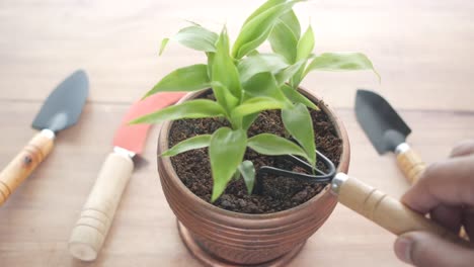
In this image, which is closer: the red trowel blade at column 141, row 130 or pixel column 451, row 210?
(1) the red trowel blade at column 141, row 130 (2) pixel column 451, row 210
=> 2
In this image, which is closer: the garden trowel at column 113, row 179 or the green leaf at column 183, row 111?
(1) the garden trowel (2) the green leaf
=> 2
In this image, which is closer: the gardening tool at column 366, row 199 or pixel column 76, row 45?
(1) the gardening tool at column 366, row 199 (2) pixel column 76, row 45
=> 1
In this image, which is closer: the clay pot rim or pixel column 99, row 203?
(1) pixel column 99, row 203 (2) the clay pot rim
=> 2
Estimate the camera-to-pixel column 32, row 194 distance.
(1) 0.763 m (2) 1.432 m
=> 1
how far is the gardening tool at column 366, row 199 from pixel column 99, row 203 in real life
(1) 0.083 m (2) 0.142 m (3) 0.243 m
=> 3
